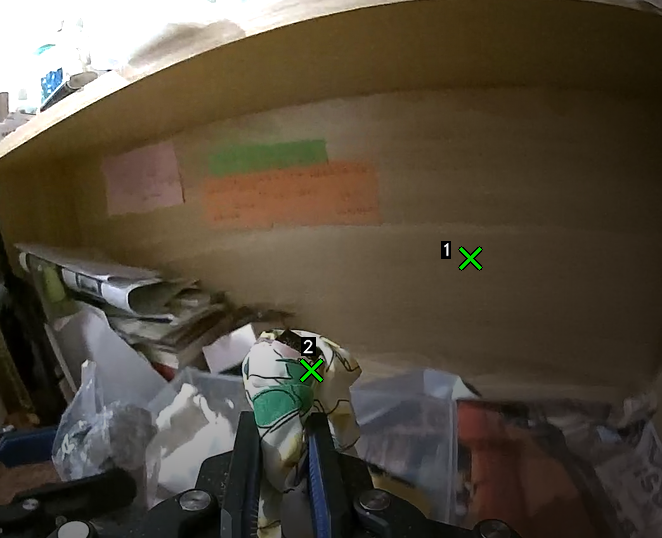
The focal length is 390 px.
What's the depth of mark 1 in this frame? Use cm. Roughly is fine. 37 cm.
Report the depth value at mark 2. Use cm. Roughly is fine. 12 cm.
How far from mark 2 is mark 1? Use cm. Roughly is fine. 29 cm.
